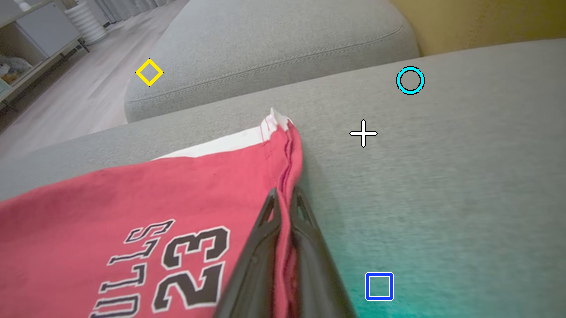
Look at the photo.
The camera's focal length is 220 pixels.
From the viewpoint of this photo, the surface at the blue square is 0.09 meters away.
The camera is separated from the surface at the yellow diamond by 0.40 meters.
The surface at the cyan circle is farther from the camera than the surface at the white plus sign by 0.03 meters.
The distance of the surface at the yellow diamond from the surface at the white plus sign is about 0.42 meters.
